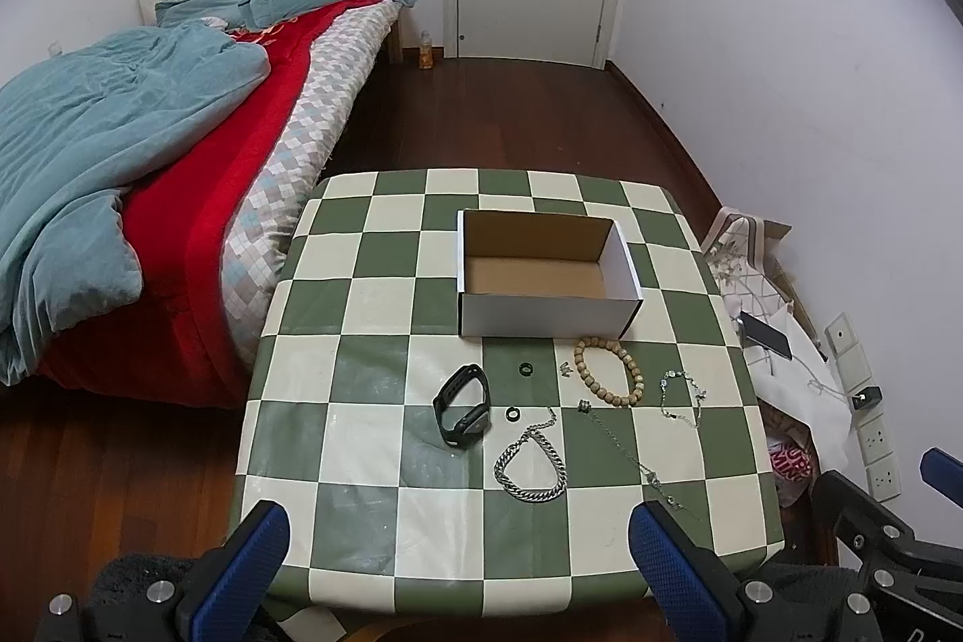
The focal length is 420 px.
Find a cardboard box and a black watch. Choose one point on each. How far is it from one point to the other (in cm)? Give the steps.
Cardboard box: at (534, 276), depth ≈ 46.5 cm
Black watch: at (470, 428), depth ≈ 37.7 cm
Difference in the image plane ≈ 18.3 cm
Depth difference = 46.5 - 37.7 = 8.8 cm
Distance = sqrt(difference in the image plane^2 + depth difference^2) = sqrt(18.3^2 + 8.8^2) = 20.3 cm
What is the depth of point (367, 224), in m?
0.506
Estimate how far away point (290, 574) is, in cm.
31.4
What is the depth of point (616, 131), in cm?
144.5
